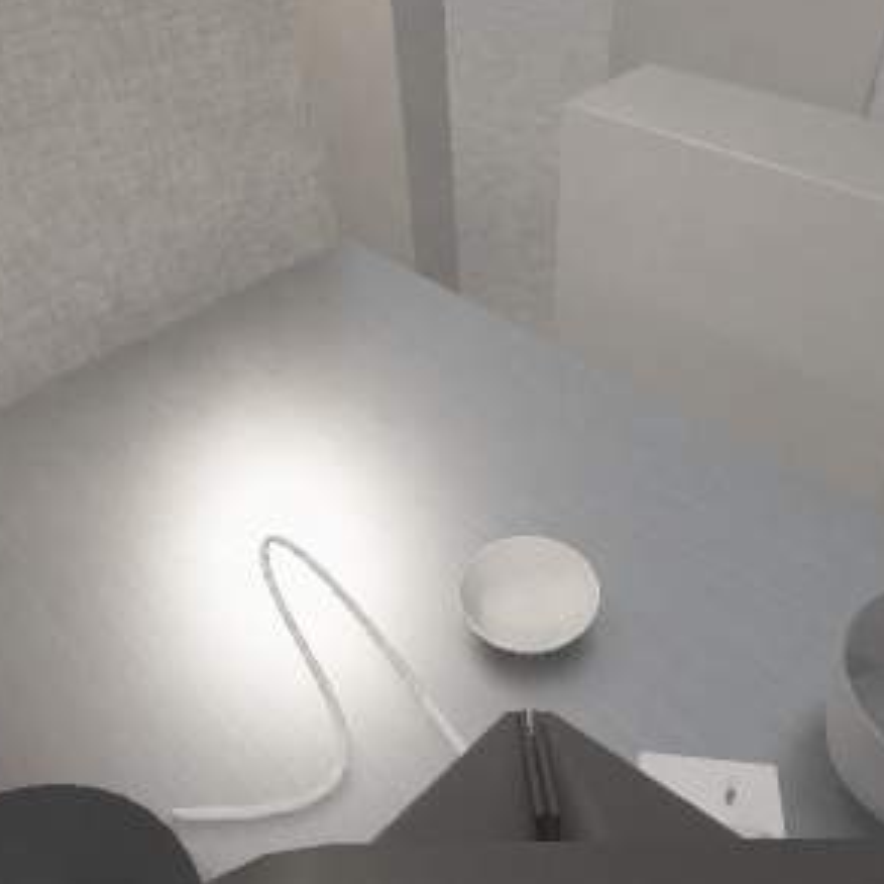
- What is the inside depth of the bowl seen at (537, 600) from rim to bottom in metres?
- 0.020m
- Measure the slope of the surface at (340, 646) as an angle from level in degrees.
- 0°
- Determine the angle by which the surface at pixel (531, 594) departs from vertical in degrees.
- 90°
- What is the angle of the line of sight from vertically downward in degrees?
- 48°
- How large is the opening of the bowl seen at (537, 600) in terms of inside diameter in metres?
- 0.091m
